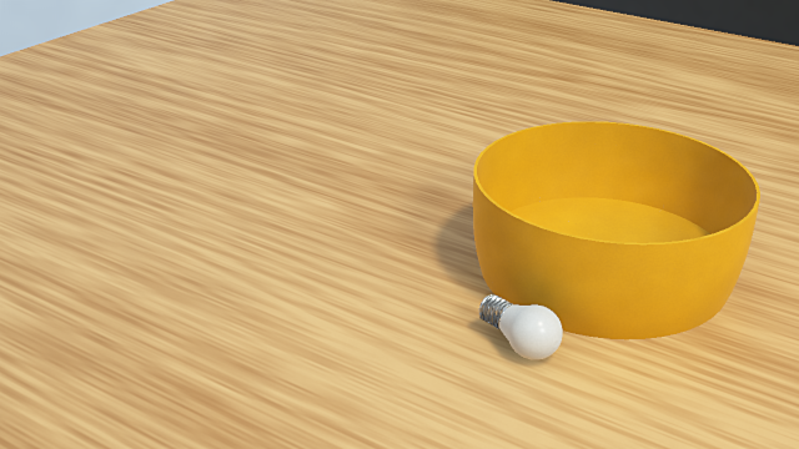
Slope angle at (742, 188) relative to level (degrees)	89
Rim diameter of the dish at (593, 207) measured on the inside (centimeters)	12.0
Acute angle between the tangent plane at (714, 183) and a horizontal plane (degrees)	88
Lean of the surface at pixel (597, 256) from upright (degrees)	1
